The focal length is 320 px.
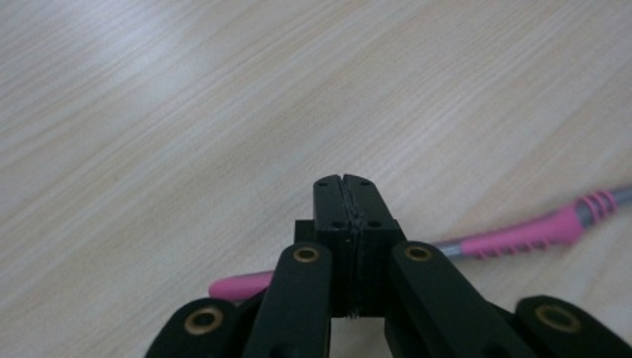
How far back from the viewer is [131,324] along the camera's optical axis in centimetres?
11.3

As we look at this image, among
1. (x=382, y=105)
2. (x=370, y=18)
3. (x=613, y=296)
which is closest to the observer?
(x=613, y=296)

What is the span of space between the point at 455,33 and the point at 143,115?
151mm

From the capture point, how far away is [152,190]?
0.135 m

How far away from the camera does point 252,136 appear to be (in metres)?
0.140

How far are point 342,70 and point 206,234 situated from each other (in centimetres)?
9.3

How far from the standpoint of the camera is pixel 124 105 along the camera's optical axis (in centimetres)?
15.6

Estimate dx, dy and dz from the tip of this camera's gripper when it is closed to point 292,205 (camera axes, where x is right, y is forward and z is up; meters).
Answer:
(-0.019, 0.012, -0.003)

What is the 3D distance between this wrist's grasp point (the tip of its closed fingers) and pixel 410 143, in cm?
3.9

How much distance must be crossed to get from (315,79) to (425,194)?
2.82 inches

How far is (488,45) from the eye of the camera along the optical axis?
0.146 meters

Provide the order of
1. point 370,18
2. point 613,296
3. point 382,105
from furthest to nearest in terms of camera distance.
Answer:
point 370,18 → point 382,105 → point 613,296

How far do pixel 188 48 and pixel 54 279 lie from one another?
120mm

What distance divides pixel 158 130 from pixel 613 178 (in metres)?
0.183

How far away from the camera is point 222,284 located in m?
0.111

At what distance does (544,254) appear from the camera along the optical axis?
0.108 m

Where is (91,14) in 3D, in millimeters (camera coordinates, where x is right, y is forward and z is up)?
(-131, 187, 96)

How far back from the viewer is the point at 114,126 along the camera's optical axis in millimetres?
151

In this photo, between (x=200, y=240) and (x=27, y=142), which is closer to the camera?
(x=200, y=240)

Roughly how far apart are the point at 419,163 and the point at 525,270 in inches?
2.00

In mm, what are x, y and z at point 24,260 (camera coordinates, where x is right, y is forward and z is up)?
(-116, 128, -32)

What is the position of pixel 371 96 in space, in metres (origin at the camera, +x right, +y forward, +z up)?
(0.024, 0.142, 0.036)

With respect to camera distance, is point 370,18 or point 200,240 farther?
point 370,18

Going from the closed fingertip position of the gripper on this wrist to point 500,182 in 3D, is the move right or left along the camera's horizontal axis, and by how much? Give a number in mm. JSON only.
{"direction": "right", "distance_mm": 59}

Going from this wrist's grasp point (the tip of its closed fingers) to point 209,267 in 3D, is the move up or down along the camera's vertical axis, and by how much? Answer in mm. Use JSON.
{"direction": "down", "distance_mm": 25}

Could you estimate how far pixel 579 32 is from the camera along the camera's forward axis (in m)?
0.143

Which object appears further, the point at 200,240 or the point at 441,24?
the point at 441,24
